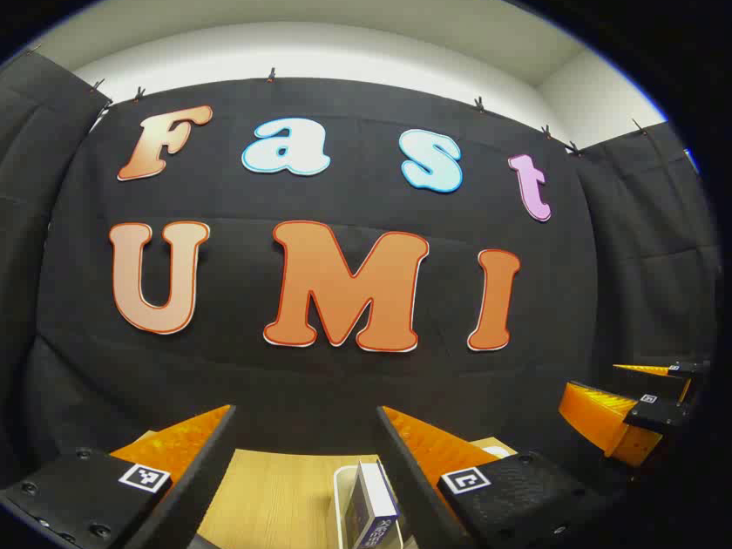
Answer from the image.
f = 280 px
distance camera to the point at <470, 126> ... 66.2 cm
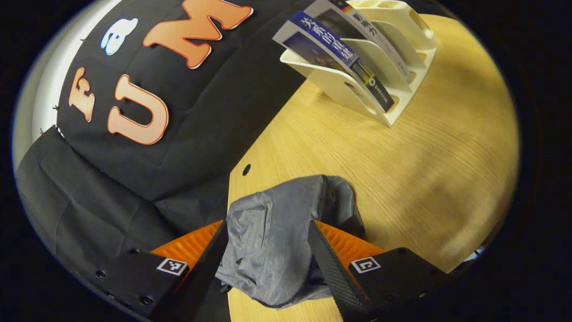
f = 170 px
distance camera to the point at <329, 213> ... 24.6 cm
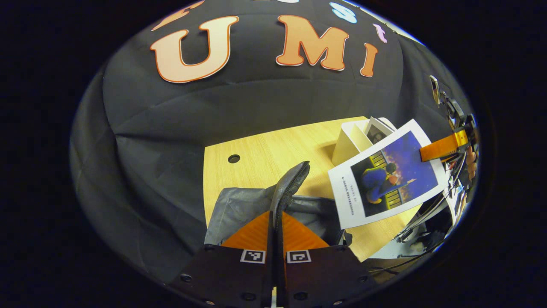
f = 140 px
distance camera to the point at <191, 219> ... 75.6 cm
